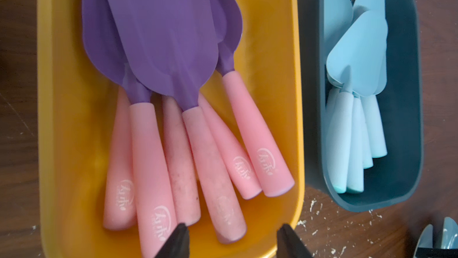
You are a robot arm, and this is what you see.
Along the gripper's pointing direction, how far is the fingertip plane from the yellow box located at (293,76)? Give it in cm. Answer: 9.7 centimetres or so.
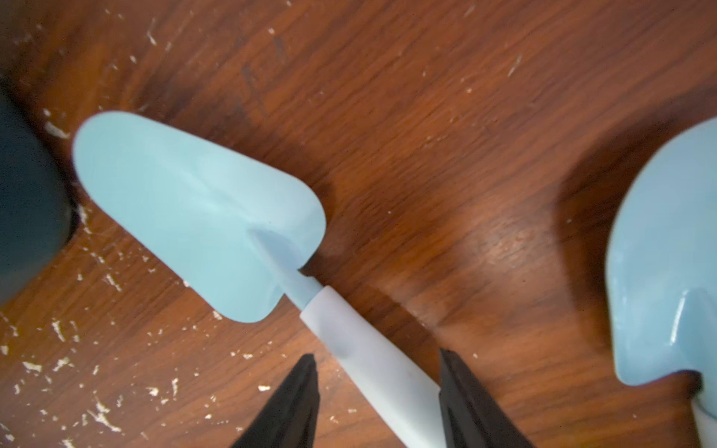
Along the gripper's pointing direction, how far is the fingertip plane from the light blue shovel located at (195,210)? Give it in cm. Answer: 4.7 centimetres or so.
